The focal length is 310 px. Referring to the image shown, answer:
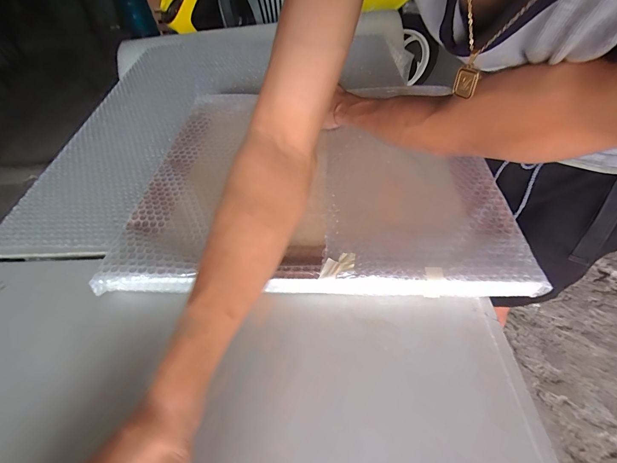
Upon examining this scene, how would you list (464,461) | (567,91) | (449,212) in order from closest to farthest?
1. (567,91)
2. (464,461)
3. (449,212)

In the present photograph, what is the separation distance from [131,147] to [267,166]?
45.7cm

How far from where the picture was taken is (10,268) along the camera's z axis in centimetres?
43.3

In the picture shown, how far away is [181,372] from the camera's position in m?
0.212

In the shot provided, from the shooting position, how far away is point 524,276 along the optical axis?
330mm

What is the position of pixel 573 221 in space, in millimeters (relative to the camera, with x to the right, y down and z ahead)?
(373, -14, 433)

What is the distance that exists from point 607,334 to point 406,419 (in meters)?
1.207

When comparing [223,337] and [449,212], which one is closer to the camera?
[223,337]

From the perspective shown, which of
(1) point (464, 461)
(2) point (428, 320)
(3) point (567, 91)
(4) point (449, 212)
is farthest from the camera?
(4) point (449, 212)

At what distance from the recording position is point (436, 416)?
299 millimetres

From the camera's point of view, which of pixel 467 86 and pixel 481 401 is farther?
pixel 481 401

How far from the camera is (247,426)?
0.974 ft

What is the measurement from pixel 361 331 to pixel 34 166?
8.996 ft

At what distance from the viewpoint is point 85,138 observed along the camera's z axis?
0.623 meters

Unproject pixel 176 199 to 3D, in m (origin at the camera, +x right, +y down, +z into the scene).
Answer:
(-0.191, -0.046, 0.445)

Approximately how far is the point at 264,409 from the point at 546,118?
0.344 metres

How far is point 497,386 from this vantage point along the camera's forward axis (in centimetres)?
30.2

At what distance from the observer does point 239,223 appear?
0.259 metres

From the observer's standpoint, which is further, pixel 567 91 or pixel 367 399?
pixel 367 399

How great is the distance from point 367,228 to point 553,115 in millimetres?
221

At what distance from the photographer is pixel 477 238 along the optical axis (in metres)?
0.367

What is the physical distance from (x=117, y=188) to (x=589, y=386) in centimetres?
139.8

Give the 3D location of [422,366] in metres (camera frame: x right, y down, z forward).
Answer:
(0.120, 0.142, 0.325)
